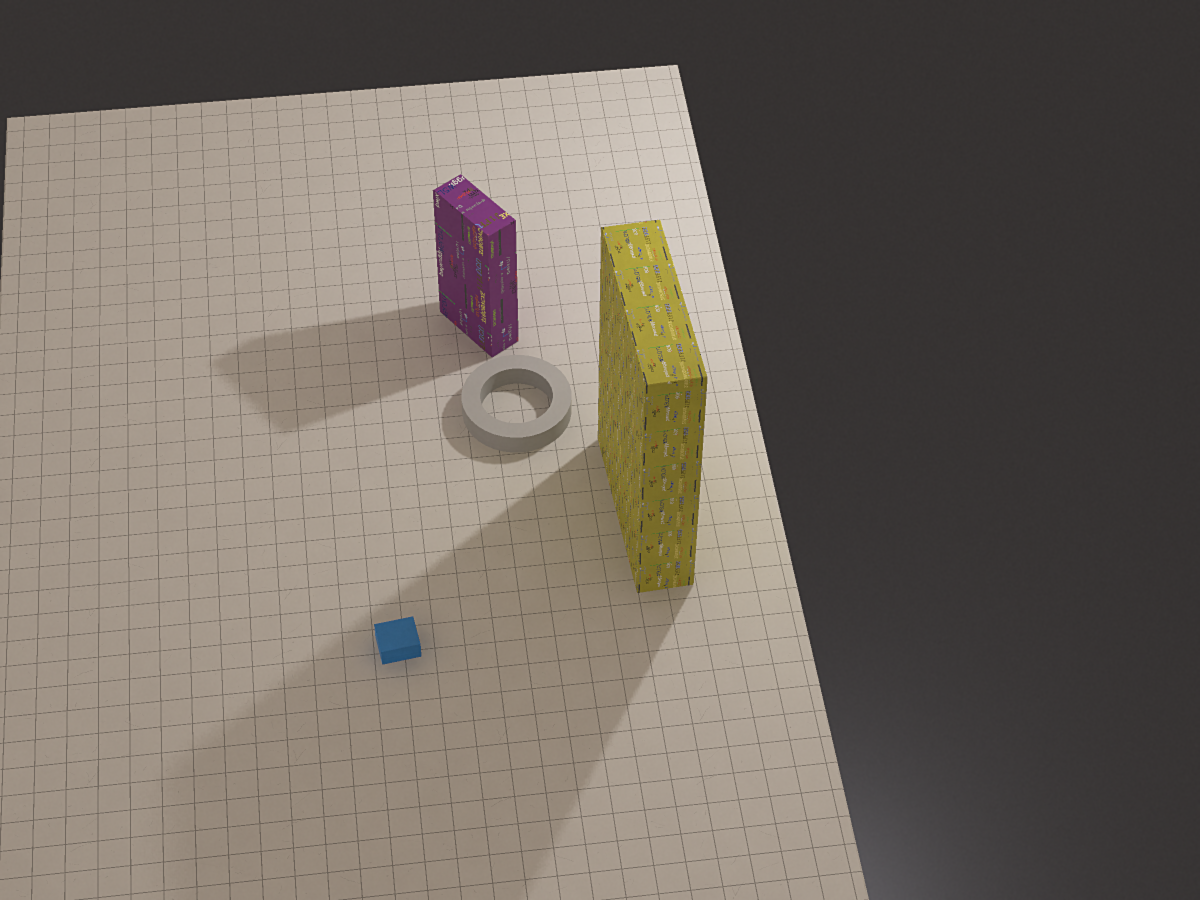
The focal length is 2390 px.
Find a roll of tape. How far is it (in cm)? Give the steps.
Location: (516, 432)
Edges: (462, 404), (571, 404)
Size in pixels = 571 - 462 = 109 px
True size ≈ 11.3 cm
Distance = focal length * true size / size in pixels = 2390 * 11.3 / 109 = 247.8 cm
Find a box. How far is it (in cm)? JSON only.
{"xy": [476, 265], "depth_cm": 247.4}
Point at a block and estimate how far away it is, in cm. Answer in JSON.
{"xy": [397, 640], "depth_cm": 229.5}
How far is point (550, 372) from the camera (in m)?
2.516
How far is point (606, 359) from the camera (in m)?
2.340
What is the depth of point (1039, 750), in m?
2.998
